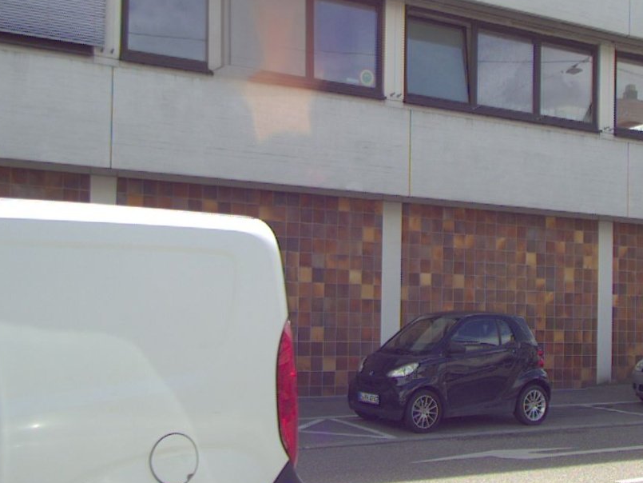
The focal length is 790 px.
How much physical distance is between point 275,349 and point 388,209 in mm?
11842

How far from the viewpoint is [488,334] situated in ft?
37.4

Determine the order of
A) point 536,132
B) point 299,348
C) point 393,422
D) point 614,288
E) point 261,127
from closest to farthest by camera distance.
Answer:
point 299,348 < point 393,422 < point 261,127 < point 536,132 < point 614,288

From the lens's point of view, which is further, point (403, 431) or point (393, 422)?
point (393, 422)

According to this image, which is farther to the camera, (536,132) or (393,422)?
(536,132)

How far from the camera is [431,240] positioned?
15039mm

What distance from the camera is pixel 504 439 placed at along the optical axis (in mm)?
9271

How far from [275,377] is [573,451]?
6.61 meters

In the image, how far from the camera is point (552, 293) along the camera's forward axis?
53.3 feet

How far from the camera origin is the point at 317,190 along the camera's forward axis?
1410 centimetres

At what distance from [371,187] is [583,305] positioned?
5733 millimetres

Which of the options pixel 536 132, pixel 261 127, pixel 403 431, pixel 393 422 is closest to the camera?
pixel 403 431

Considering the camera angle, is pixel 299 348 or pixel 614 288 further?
pixel 614 288

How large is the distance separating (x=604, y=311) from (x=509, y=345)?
262 inches

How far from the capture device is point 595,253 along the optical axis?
16748 millimetres

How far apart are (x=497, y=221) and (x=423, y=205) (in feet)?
5.71

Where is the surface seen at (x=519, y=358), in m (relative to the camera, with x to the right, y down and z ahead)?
(2.81, 1.60, 11.07)

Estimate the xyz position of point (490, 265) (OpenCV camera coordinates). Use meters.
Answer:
(3.37, 0.46, 15.62)

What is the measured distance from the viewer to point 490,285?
51.1 feet

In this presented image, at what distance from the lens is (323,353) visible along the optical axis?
306cm

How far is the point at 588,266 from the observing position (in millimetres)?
16681

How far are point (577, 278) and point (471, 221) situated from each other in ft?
9.54

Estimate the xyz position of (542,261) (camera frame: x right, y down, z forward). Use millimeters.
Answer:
(4544, 416, 16162)
